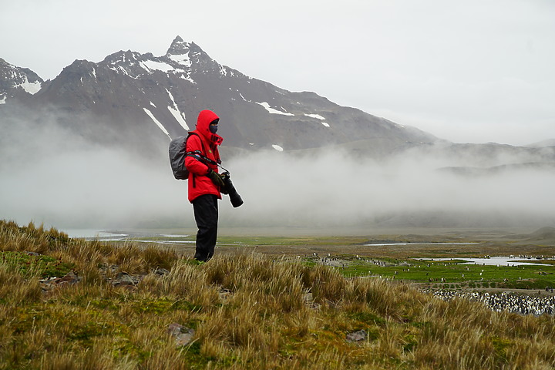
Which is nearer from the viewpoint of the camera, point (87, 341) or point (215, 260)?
point (87, 341)

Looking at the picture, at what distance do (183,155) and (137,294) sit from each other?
4.27m

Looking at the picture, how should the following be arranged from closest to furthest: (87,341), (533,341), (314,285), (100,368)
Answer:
(100,368), (87,341), (533,341), (314,285)

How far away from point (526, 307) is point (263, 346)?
24965 mm

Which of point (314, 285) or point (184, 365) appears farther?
point (314, 285)

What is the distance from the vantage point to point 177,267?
22.5 ft

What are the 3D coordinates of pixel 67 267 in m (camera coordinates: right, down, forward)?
(-3.52, 1.39, 6.40)

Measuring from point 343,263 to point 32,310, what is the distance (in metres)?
49.1

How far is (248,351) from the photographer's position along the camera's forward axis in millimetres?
3857

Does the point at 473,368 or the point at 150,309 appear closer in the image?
the point at 473,368

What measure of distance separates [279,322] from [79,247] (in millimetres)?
5131

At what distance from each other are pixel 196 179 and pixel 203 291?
385cm

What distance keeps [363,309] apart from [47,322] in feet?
14.5

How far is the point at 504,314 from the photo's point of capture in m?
7.46

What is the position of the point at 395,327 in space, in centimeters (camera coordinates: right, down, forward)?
(162, 196, 527)

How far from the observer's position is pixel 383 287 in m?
7.28

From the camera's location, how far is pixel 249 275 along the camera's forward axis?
723 cm

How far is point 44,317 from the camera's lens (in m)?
4.05

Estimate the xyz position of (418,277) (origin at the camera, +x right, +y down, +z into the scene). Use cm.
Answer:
(1456, 953, 3959)

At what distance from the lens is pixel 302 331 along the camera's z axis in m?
4.69

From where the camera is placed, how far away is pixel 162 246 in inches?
381

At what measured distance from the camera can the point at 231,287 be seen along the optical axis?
681 centimetres

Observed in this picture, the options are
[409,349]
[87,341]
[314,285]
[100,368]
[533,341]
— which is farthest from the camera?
[314,285]
